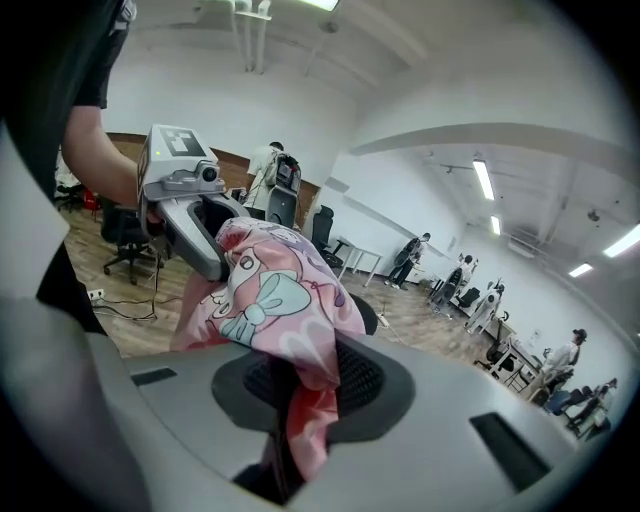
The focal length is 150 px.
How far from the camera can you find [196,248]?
9.7cm

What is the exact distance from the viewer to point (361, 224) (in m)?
2.94

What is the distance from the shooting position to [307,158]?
2.10 m

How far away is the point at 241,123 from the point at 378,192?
2617 mm

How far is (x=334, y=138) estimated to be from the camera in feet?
6.69

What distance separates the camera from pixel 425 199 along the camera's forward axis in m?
3.09

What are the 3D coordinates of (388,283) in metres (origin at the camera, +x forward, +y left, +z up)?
(3.781, -1.858, -0.772)

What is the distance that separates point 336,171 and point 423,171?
2.20m

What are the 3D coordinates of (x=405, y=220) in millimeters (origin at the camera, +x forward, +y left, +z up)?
(3195, -2019, 794)

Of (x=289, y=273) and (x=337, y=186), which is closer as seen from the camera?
(x=289, y=273)

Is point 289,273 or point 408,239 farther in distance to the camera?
point 408,239

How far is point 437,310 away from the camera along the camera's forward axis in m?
3.44

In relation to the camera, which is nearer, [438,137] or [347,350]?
[347,350]

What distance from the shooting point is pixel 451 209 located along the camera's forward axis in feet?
11.52

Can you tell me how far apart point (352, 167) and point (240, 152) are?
177.3cm

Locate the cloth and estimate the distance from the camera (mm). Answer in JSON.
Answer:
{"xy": [284, 299], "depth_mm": 95}

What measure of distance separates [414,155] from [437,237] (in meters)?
2.55

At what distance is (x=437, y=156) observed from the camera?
221.0 cm
